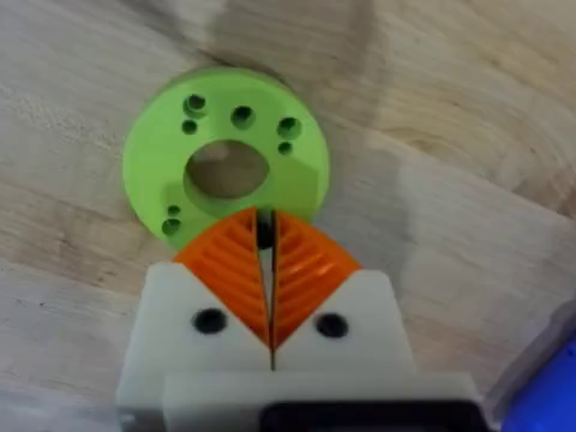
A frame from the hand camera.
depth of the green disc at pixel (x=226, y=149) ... 19.8 cm
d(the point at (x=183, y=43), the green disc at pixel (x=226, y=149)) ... 4.8 cm
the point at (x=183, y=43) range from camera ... 17.5 cm
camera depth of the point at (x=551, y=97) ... 20.7 cm
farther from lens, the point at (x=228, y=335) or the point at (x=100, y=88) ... the point at (x=100, y=88)
